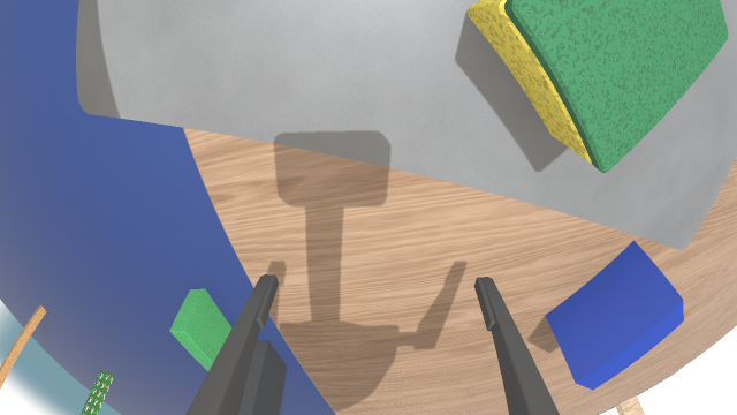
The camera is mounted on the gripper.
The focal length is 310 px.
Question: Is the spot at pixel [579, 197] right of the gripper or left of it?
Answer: Pretty sure it's right.

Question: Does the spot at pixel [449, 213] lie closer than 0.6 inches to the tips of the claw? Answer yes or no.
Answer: no

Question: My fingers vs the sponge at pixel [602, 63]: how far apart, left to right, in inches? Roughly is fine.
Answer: Estimate: 2 inches right.

